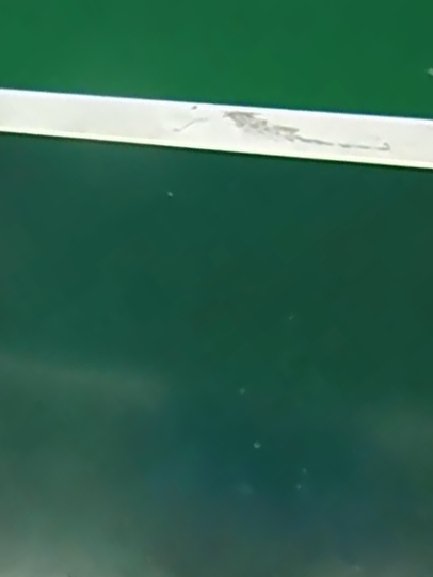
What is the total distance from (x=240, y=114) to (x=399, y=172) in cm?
11.2

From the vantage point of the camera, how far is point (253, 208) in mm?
489

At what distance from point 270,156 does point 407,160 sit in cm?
8.7

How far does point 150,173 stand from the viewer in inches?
19.14

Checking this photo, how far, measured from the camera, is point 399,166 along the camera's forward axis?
0.451m

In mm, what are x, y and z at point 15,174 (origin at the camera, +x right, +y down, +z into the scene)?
(-133, -76, 482)

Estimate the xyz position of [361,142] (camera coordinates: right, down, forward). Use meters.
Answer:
(0.093, -0.094, 0.458)

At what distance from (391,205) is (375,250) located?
3.2 centimetres

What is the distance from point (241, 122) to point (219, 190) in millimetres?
48

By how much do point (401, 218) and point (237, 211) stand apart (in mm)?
108

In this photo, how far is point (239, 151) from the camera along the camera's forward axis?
1.538ft

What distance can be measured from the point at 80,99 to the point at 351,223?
204 millimetres

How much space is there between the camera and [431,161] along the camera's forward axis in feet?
1.467

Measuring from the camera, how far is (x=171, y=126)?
48.2 centimetres

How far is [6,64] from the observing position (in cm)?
100.1

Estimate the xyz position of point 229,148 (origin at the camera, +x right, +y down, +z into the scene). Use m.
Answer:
(0.009, -0.092, 0.470)

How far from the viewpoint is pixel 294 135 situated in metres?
0.468

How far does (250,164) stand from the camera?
1.565ft
